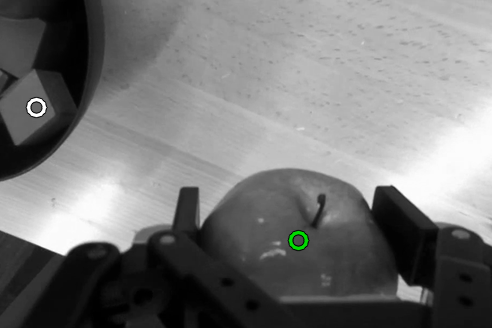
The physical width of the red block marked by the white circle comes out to 42 mm.
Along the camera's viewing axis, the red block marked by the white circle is 216 mm out.
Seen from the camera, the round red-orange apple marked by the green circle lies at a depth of 132 mm.
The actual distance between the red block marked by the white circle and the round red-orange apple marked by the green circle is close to 164 mm.
